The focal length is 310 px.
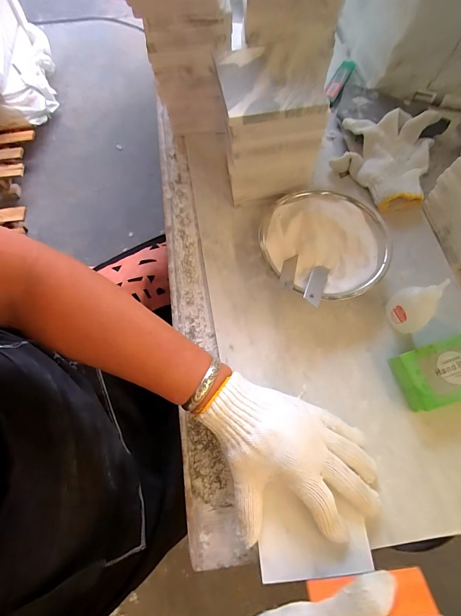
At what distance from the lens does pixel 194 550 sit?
305mm

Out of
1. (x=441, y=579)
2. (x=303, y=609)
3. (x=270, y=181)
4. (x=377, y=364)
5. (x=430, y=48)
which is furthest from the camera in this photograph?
(x=441, y=579)

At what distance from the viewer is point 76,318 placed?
0.243m

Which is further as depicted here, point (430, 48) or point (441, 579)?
point (441, 579)

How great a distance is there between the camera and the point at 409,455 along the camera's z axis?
0.312 metres

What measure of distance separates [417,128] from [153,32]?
1.208ft

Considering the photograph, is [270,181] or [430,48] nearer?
[270,181]

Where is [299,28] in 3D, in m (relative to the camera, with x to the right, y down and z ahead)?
(0.072, -0.295, 0.326)

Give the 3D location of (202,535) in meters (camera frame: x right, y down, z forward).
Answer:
(-0.028, 0.229, 0.310)

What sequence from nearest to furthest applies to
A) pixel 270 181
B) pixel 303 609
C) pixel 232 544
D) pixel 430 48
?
pixel 303 609
pixel 232 544
pixel 270 181
pixel 430 48

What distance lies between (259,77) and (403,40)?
0.290 meters

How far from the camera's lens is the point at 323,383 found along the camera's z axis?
34.2 centimetres

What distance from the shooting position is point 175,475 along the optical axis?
0.453 m

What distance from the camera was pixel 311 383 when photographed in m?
0.343

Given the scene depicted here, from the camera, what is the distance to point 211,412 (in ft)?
0.909

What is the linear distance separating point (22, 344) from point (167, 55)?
1.299 ft

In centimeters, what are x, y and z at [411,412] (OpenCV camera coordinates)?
(19.0, 11.0, 32.9)

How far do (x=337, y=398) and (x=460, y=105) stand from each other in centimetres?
52.6

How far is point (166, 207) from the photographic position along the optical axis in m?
0.445

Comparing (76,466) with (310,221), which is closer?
(76,466)

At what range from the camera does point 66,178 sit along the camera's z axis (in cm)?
155.6

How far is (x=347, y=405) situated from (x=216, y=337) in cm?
16.1

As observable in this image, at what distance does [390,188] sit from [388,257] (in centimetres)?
11.6
